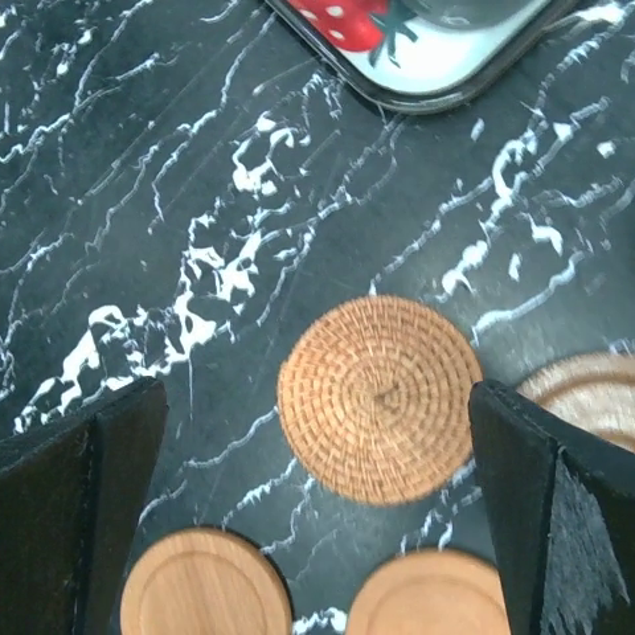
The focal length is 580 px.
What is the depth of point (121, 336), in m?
0.309
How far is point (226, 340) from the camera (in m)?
0.296
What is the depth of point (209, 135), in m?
0.305
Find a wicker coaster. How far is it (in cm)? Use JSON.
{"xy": [379, 371], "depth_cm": 27.4}
